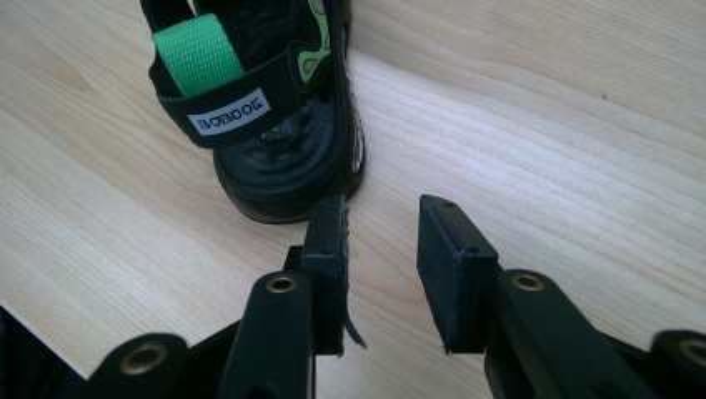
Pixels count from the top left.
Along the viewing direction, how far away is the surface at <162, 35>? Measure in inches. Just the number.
4.0
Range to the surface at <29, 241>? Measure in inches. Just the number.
7.8
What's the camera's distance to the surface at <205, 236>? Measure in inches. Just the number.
7.3
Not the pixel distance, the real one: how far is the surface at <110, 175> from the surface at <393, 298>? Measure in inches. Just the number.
6.7
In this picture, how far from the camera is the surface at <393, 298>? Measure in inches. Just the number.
6.6
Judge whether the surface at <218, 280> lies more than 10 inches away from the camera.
no
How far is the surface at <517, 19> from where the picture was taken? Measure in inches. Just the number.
7.8
